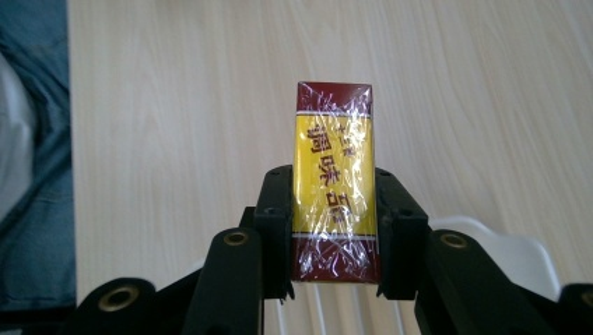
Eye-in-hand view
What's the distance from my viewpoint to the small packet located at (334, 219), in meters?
Roughly 0.085 m from the viewpoint.
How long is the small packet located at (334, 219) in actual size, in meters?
It comes to about 0.059 m.
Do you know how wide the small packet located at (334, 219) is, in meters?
I'd put it at 0.024 m.
